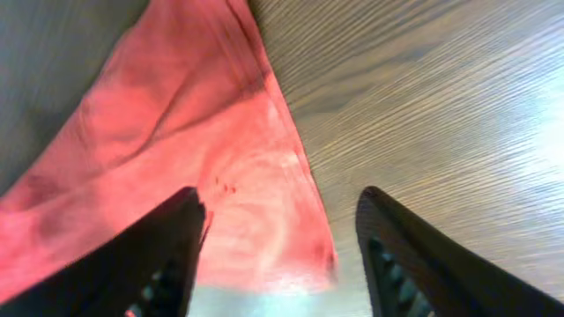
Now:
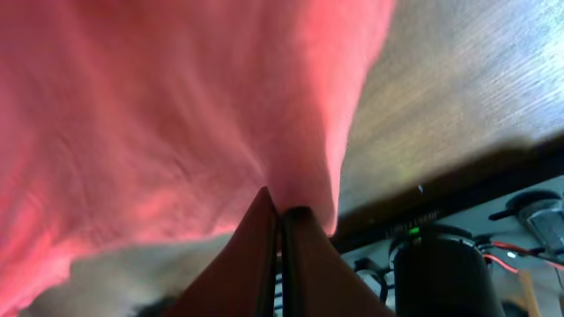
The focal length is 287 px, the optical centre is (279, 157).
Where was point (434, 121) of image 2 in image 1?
out of view
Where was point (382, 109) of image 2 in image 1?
out of view
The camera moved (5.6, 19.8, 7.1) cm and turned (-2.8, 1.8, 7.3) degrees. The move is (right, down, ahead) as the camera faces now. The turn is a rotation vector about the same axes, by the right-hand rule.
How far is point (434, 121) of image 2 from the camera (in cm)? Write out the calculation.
In image 1: out of view, so can't triangulate
Depth by eye ≈ 19.5 cm
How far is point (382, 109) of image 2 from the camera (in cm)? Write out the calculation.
In image 1: out of view, so can't triangulate
Depth by eye ≈ 20.1 cm
